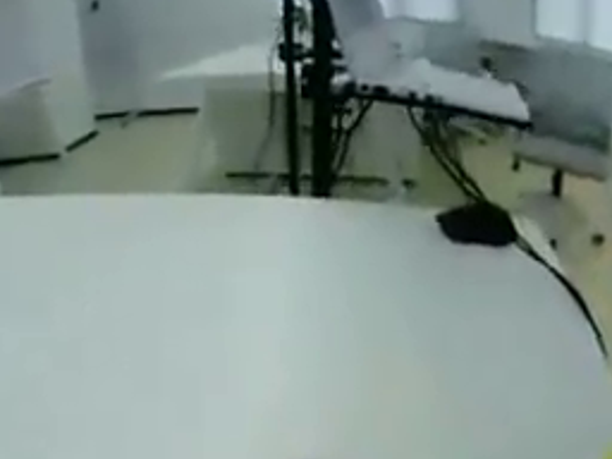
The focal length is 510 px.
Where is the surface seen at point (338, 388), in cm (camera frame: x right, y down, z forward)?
(2.5, 11.3, 35.1)

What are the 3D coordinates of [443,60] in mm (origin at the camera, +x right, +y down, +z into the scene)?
(1192, -1474, 4083)

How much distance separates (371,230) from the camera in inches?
23.24

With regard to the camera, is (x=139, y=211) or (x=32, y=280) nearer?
(x=32, y=280)

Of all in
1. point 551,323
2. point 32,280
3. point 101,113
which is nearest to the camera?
point 551,323

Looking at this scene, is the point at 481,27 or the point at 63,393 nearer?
the point at 63,393

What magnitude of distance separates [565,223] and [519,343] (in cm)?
242.9

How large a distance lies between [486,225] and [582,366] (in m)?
0.227

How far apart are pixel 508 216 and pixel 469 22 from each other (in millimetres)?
4020

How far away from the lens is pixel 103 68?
4361mm

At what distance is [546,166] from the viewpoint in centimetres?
221.7

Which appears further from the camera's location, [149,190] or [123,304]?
[149,190]

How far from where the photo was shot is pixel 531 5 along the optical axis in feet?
12.491

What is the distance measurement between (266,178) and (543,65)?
162.1cm

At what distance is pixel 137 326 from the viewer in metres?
0.419

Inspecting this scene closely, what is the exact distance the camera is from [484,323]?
42.3 cm

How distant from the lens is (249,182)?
8.293ft

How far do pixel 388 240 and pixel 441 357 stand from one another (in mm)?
207

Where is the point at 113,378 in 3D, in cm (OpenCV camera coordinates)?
(-14.8, 11.2, 35.6)

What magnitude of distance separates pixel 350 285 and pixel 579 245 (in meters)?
2.223

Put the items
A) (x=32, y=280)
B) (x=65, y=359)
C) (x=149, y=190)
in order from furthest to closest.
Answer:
(x=149, y=190) > (x=32, y=280) > (x=65, y=359)

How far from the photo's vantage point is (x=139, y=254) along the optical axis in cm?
54.2

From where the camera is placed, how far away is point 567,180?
10.312ft
